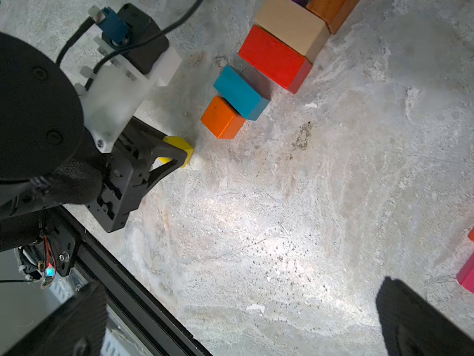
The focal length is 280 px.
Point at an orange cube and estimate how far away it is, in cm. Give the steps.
Location: (222, 117)
Edge pixels: (208, 106), (236, 134)
Span in pixels = √((236 - 208)² + (134 - 106)²) = 40 px
True span ≈ 3.8 cm
Distance = focal length · true span / span in pixels = 280 · 3.8 / 40 = 26.6 cm
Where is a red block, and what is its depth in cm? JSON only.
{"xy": [274, 55], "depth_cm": 24.7}
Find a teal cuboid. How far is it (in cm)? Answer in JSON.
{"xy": [239, 91], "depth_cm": 26.4}
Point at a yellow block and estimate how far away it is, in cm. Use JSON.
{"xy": [179, 149], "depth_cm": 29.4}
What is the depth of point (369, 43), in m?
0.240
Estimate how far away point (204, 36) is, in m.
0.307
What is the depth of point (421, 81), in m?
0.224
